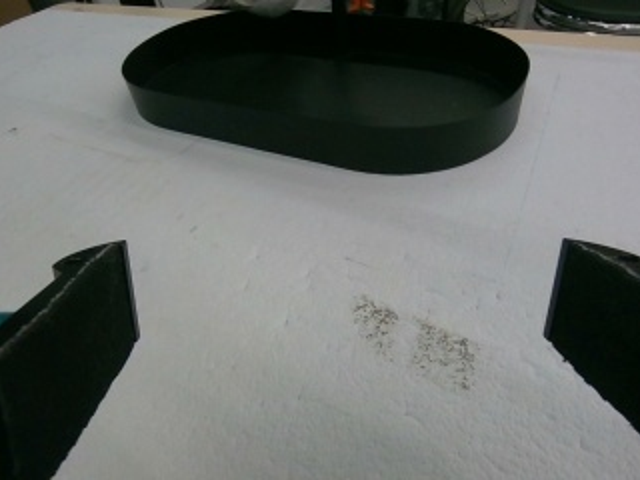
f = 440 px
### I'd like the distance from the camera to the spot at (533, 367).
around 15.8 cm

### For my depth test, please say which of the spot at (325, 363) and the tray @ (429, 141) is the farther object.
the tray @ (429, 141)

### Next, the distance between the tray @ (429, 141) and the spot at (283, 235).
around 9.0 cm

### Which one is farther, camera-wise: the spot at (147, 105) or the spot at (283, 235)?
the spot at (147, 105)

### farther from camera: the spot at (219, 225) or the spot at (261, 153)?
the spot at (261, 153)

### distance camera the spot at (147, 447)
around 14.6 cm

